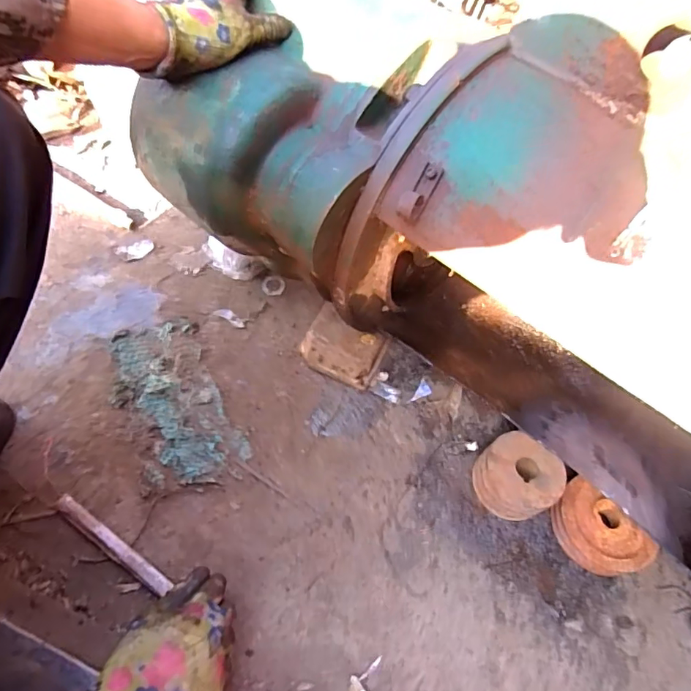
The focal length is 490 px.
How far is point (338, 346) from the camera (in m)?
0.694
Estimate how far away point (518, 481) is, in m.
0.581
